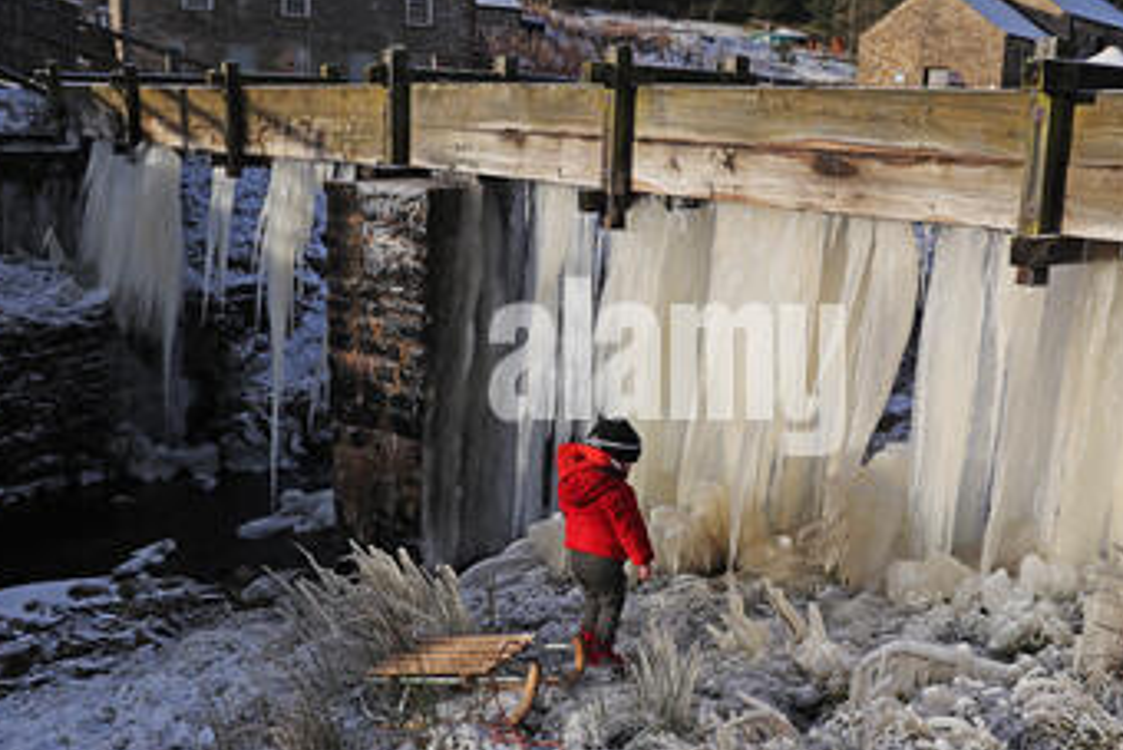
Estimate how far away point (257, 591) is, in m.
8.758
